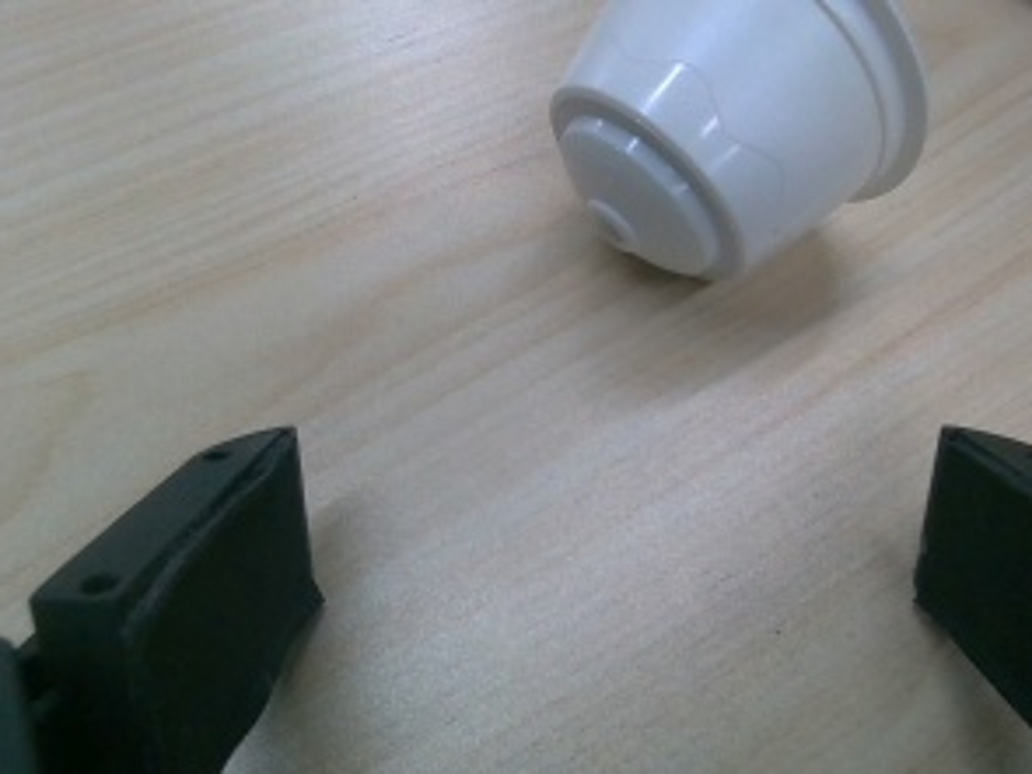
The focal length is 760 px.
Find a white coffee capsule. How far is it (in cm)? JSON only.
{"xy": [739, 127], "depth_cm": 9.8}
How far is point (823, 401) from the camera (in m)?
0.121
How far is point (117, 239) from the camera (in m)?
0.138
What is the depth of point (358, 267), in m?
0.134
